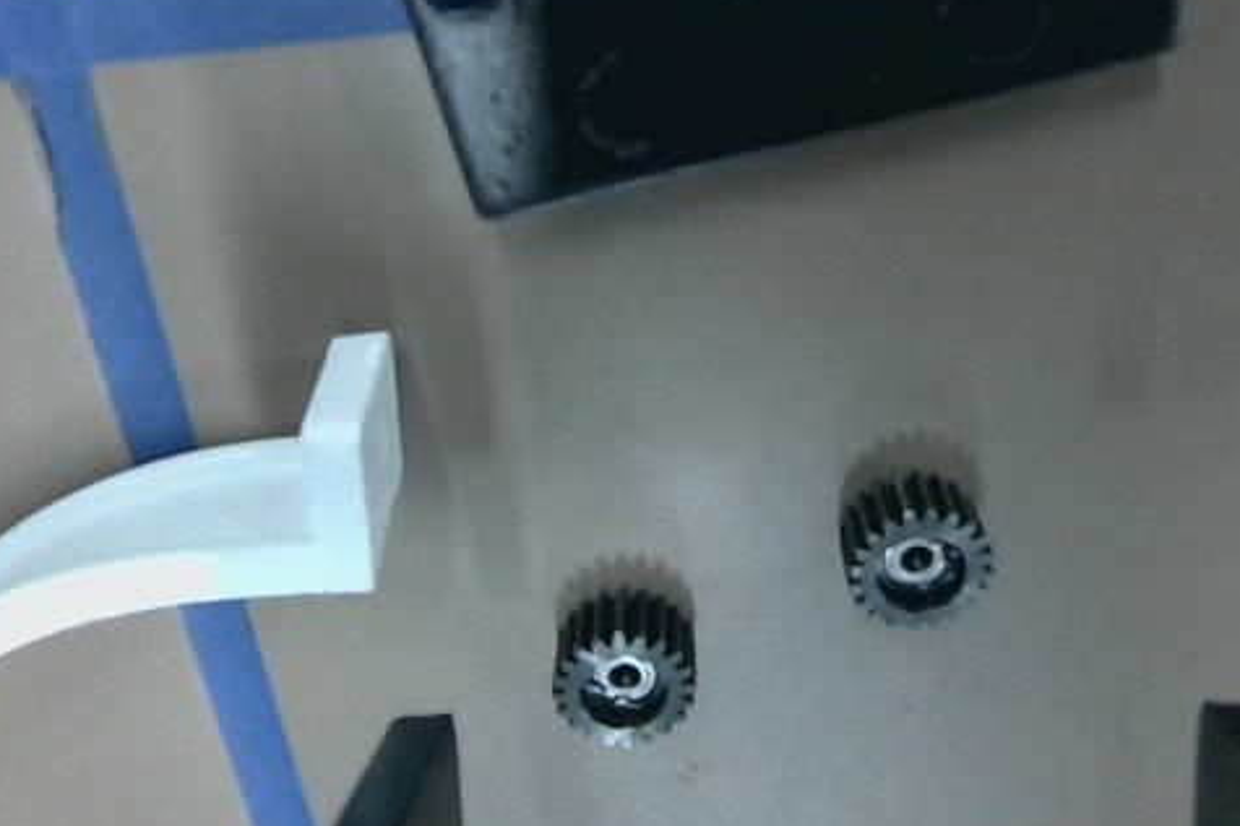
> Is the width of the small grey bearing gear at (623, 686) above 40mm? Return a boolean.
False
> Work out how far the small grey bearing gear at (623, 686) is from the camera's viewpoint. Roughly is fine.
190mm.
